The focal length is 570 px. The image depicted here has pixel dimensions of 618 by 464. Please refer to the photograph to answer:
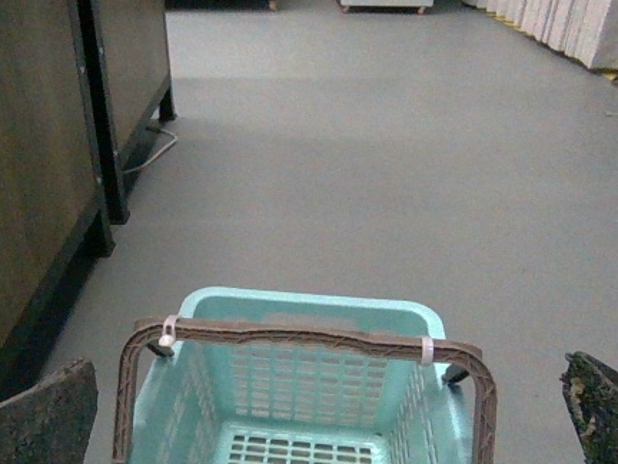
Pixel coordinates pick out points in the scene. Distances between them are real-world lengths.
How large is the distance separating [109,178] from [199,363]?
58.0 cm

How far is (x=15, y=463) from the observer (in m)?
0.07

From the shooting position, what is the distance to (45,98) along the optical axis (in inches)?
30.81

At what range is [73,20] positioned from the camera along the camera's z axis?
890mm

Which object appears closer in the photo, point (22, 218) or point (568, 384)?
point (568, 384)

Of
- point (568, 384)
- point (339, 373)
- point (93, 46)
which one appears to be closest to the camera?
point (568, 384)

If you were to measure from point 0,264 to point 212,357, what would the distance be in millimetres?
276

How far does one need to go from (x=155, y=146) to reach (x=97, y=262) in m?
0.57

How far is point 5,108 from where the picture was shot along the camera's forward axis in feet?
2.21

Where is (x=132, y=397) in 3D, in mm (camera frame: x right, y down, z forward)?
(-133, 124, 417)

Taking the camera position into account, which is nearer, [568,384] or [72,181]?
[568,384]

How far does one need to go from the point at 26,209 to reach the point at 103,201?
300 millimetres

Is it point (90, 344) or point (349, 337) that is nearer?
point (349, 337)

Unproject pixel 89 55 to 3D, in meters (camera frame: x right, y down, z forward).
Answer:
(-0.381, -0.306, 0.973)

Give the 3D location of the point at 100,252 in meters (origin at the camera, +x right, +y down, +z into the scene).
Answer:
(-0.382, 0.038, 1.021)

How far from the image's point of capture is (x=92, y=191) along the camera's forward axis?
3.228 ft

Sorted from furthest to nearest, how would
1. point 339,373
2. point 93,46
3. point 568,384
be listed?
point 93,46 > point 339,373 > point 568,384

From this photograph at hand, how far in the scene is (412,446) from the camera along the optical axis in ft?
1.93

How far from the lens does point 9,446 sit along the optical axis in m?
0.07

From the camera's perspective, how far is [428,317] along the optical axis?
2.022 ft

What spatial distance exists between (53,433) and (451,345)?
1.185 feet

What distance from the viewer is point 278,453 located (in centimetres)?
67.9

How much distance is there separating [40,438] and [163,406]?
1.476 ft
